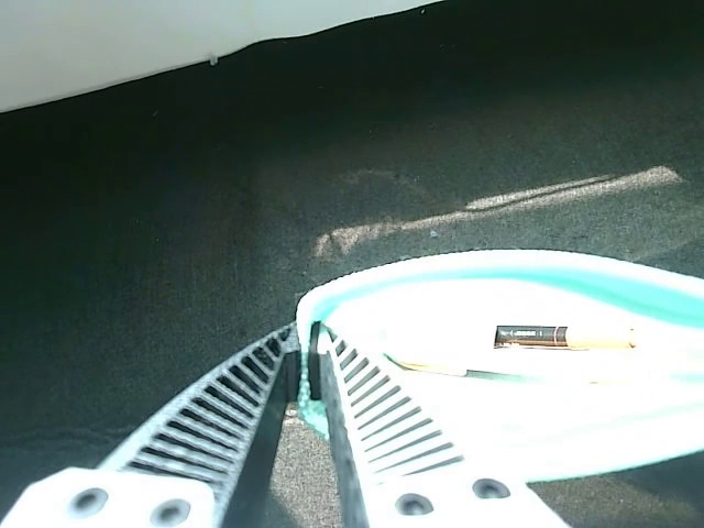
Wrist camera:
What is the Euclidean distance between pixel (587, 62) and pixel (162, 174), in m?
About 0.283 m
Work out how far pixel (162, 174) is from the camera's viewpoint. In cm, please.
About 34.0 cm
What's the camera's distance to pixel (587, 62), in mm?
About 305 mm
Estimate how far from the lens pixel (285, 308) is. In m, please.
About 0.308 m
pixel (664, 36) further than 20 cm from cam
Yes
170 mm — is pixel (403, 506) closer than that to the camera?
Yes
